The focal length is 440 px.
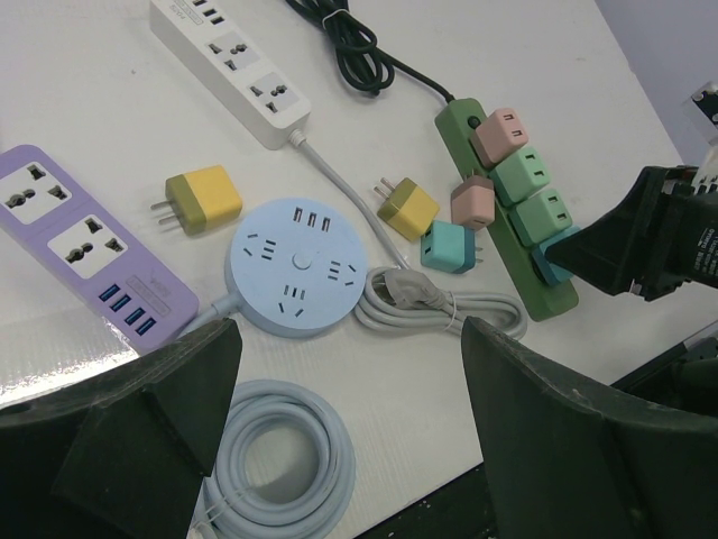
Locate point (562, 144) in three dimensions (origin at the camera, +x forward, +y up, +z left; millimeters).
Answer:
(560, 166, -255)

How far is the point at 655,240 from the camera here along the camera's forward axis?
318mm

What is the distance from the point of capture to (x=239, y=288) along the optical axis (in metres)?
0.311

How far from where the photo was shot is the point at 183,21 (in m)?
0.357

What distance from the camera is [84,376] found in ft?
0.927

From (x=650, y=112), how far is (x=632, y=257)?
486mm

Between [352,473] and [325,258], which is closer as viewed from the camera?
[352,473]

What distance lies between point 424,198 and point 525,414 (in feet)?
1.102

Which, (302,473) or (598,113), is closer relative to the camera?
(302,473)

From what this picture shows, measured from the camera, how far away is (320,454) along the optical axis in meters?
0.290

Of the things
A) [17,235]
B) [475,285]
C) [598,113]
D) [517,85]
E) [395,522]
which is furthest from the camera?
[598,113]

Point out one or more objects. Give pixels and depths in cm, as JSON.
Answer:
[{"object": "purple strip", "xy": [79, 241], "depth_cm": 27.7}, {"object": "white strip", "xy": [231, 67], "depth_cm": 36.7}, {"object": "round blue power strip", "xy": [298, 264], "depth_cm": 33.2}, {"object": "teal plug", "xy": [546, 264], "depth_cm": 41.5}]

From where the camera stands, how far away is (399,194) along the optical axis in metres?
0.398

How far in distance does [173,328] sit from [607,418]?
0.900 ft

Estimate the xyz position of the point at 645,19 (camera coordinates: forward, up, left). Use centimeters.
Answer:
(69.3, 40.5, -45.0)

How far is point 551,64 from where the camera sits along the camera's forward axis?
1.994 feet

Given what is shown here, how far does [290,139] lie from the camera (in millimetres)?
390

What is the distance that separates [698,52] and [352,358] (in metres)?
0.708
